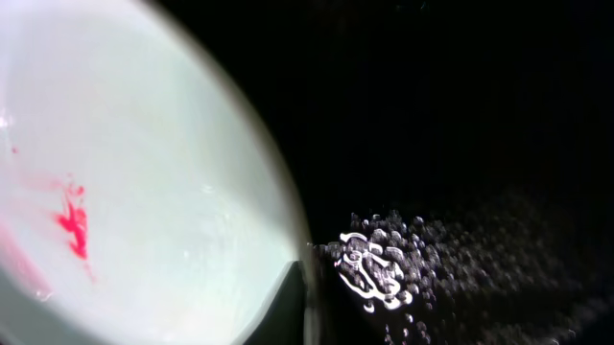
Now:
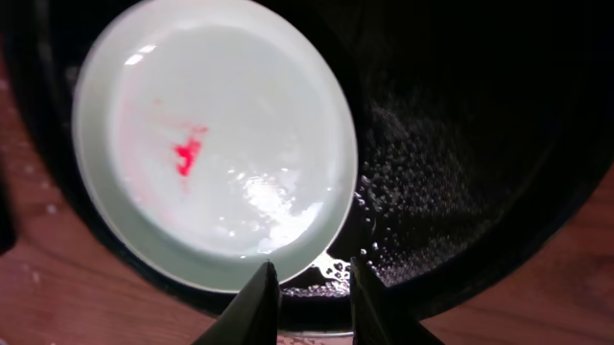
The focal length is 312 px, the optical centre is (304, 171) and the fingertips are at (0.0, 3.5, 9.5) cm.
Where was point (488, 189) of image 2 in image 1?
[590, 249]
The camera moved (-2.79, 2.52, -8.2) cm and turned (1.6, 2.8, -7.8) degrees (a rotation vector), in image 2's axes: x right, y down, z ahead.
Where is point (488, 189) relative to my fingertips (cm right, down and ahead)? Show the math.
Match in image 1: (590, 249)
Lens distortion: small
With the camera's turn undone = (590, 249) rotated by (-1.6, -2.8, 7.8) degrees = (552, 291)
Parallax in y = 291 - 189 = 102 px
Pixels from centre = 291 - 171 = 120 px
Depth = (focal length × move down - pixels from centre × move ahead) / parallax = (312 × 2.52 - 120 × (-8.2)) / 102 = (786.24 - (-984)) / 102 = 1770.24 / 102 = 17.4 cm
Right of the camera = (x - centre x) × depth / focal length = (488 - 304) × 17.4 / 312 = 10.3 cm
Down from the camera = (y - centre y) × depth / focal length = (189 - 171) × 17.4 / 312 = 1.0 cm
From the fingertips = (right, down, depth) - fingertips = (10.3, 1.0, 17.4) - (0.0, 3.5, 9.5) = (10.3, -2.5, 7.9) cm
Would closing now pinch that exact spot? no
